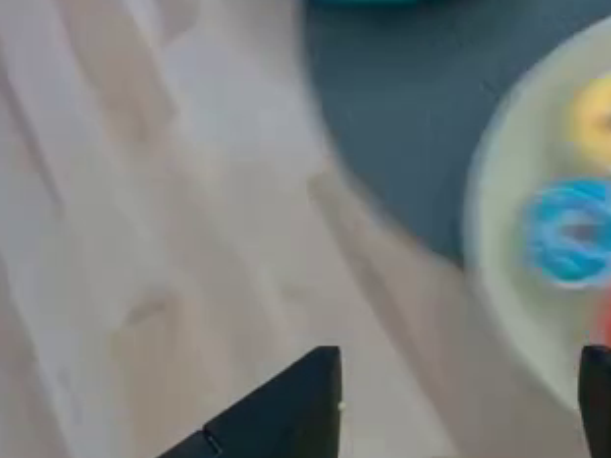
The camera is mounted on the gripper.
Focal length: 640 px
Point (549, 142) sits 276 mm from the camera.
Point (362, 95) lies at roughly 338 mm from the camera.
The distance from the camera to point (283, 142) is 349 mm.
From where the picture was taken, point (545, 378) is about 240 mm away.
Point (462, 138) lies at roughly 308 mm from the camera.
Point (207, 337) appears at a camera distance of 333 mm.
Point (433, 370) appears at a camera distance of 282 mm.
